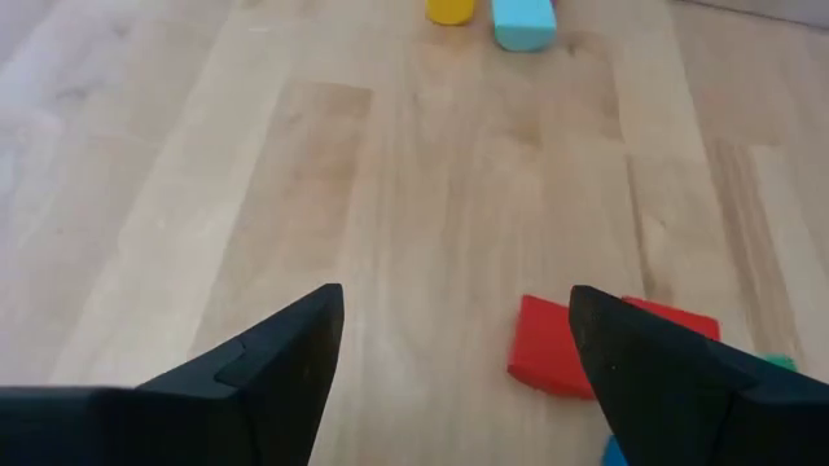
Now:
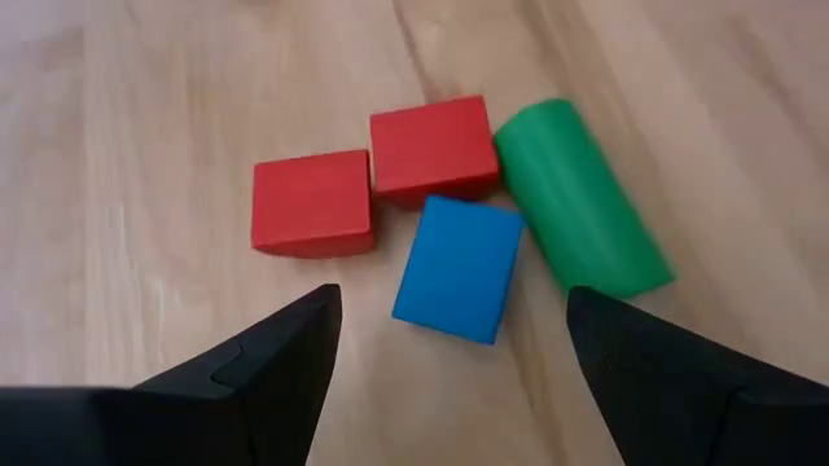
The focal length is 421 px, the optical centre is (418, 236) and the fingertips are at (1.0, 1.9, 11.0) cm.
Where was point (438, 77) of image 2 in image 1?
[656, 271]
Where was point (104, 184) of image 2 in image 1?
[359, 238]
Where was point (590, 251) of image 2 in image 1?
out of view
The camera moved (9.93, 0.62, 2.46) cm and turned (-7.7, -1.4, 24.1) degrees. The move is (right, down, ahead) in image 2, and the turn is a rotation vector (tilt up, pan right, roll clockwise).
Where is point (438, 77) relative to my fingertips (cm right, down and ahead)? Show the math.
Match in image 1: (656, 271)
Lens distortion: small
With the camera's turn undone = (656, 271) rotated by (7.7, 1.4, -24.1) degrees = (654, 111)
Disparity in x = 654 − 438 = 216 px
Pixels from centre = 654 − 418 = 236 px
Depth = (focal length × move right − pixels from centre × move ahead) ÷ disparity = (421 × 9.93 − 236 × 2.46) ÷ 216 = (4180.53 − 580.56) ÷ 216 = 3599.97 ÷ 216 = 16.7 cm
Right of the camera = (x − centre x) × depth ÷ focal length = (438 − 418) × 16.7 ÷ 421 = 0.8 cm
Down from the camera = (y − centre y) × depth ÷ focal length = (77 − 236) × 16.7 ÷ 421 = -6.3 cm
Offset = (right, down, depth) − fingertips = (0.8, -6.3, 16.7) − (1.0, 1.9, 11.0) = (-0.2, -8.2, 5.7) cm
Between the fingers? no
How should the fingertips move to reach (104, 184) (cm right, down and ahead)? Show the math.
Match in image 1: (359, 238)
Lens distortion: small
With the camera's turn undone = (359, 238) rotated by (7.7, 1.4, -24.1) degrees = (363, 205)
Disparity in x = 363 − 104 = 259 px
Pixels from centre = 363 − 418 = -55 px
Depth = (focal length × move right − pixels from centre × move ahead) ÷ disparity = (421 × 9.93 − (-55) × 2.46) ÷ 259 = (4180.53 − (-135.3)) ÷ 259 = 4315.83 ÷ 259 = 16.7 cm
Right of the camera = (x − centre x) × depth ÷ focal length = (104 − 418) × 16.7 ÷ 421 = -12.5 cm
Down from the camera = (y − centre y) × depth ÷ focal length = (184 − 236) × 16.7 ÷ 421 = -2.1 cm
Offset = (right, down, depth) − fingertips = (-12.5, -2.1, 16.7) − (1.0, 1.9, 11.0) = (-13.5, -4.0, 5.7) cm
Between the fingers? no
